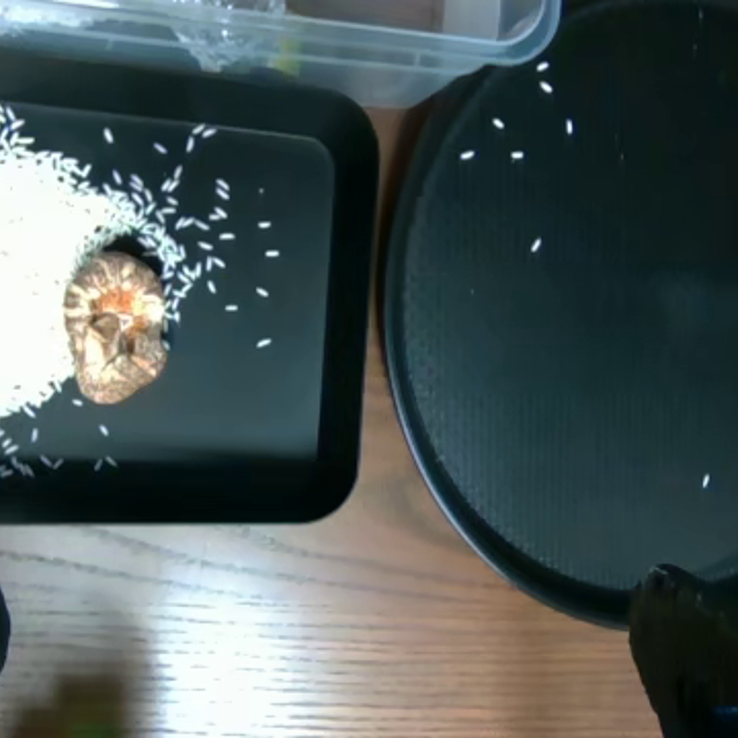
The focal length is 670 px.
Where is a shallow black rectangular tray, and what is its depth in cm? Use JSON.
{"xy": [236, 437], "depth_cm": 32.3}
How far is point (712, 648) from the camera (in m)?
0.08
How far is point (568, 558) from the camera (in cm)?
36.8
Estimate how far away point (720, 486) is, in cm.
38.5
